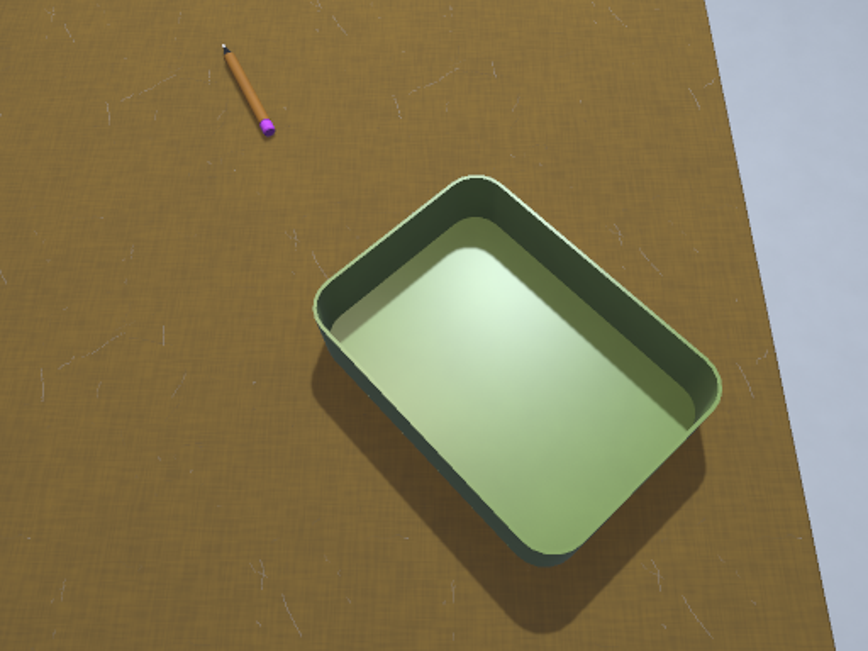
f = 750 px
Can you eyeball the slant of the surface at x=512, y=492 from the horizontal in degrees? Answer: 0°
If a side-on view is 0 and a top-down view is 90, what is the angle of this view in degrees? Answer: 65°
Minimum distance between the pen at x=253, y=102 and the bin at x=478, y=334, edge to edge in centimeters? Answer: 16.2 cm
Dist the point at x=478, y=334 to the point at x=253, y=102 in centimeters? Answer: 27.3 cm
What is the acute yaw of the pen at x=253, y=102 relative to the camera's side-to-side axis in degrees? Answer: 63°
